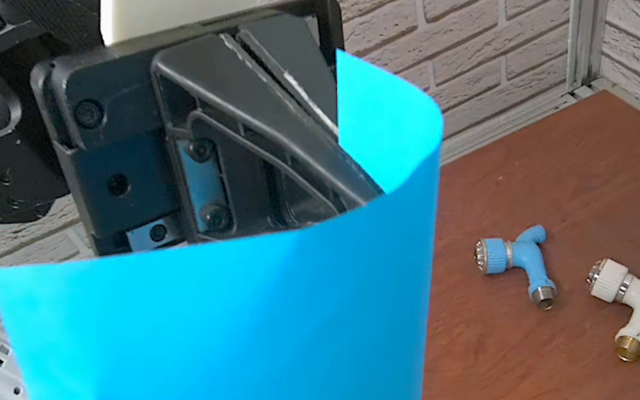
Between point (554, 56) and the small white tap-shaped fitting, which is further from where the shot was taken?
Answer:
point (554, 56)
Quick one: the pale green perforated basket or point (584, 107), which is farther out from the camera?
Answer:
Pale green perforated basket not visible.
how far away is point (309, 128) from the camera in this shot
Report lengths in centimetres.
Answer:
13.9
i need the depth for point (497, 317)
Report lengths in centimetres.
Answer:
59.2
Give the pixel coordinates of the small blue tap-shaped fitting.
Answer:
(525, 257)
